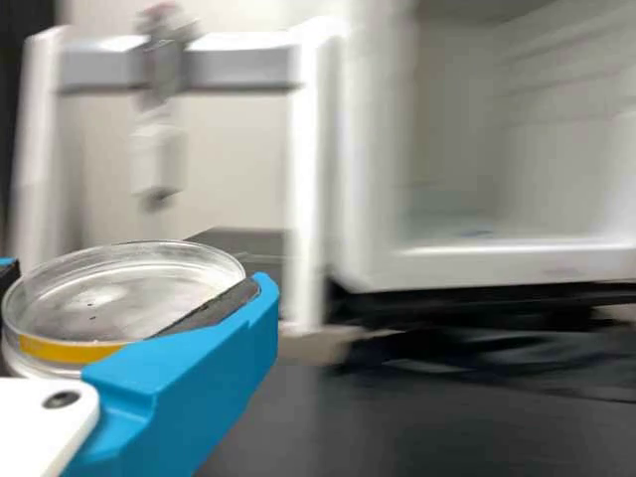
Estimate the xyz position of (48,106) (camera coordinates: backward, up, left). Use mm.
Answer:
(-430, 125, 257)

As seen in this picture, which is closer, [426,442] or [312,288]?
[426,442]

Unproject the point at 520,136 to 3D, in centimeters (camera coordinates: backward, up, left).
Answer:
(-59.4, 13.4, -26.7)

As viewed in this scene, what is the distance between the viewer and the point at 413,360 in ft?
1.171

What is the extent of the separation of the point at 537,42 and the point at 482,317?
14.74 inches

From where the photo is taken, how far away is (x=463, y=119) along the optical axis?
2.117 feet

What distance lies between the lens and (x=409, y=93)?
0.617 metres

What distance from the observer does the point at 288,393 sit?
0.307 meters

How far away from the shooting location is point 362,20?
32.7 centimetres

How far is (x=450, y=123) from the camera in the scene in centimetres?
64.3

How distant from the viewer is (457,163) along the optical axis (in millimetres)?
659

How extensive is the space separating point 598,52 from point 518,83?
0.122 meters

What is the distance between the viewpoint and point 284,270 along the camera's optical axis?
0.574 meters

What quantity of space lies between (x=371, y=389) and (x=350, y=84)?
22.7 cm

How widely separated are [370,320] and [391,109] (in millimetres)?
177

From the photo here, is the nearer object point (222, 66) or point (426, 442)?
point (426, 442)

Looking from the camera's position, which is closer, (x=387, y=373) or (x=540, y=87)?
(x=387, y=373)
